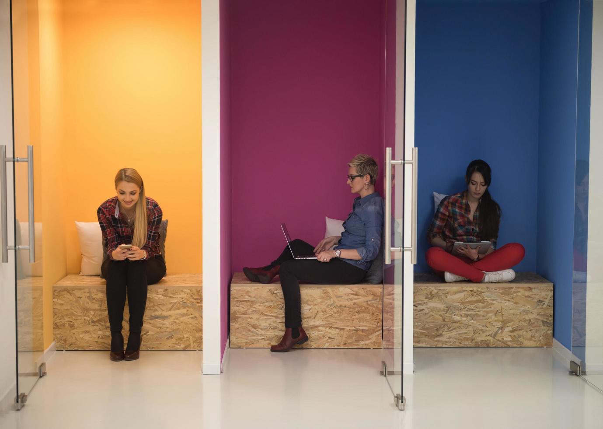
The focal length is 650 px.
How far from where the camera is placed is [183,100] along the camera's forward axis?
15.6 ft

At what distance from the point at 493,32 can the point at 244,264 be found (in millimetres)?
2556

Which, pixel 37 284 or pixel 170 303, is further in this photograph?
pixel 170 303

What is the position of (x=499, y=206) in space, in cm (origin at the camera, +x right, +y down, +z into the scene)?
(147, -6, 482)

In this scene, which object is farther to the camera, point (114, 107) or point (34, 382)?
point (114, 107)

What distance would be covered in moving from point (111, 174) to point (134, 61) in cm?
83

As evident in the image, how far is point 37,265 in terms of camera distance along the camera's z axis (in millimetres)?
3484

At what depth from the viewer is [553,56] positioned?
455 centimetres

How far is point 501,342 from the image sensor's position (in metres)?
4.41

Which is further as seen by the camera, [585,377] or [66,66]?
[66,66]

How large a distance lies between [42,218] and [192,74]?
1.53 meters

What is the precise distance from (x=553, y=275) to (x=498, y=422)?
162cm

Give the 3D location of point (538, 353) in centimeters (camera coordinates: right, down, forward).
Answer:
(156, 92, 429)

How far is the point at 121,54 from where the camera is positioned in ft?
15.4

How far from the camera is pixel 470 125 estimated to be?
16.1ft

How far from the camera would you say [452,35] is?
16.0 ft

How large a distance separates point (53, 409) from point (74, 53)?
256 cm

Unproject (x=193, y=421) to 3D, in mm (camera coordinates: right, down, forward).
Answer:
(-525, 1007, 3164)

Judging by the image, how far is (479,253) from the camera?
181 inches

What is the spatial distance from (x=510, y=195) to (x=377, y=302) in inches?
56.1

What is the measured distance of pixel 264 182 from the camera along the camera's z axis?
4.95 meters
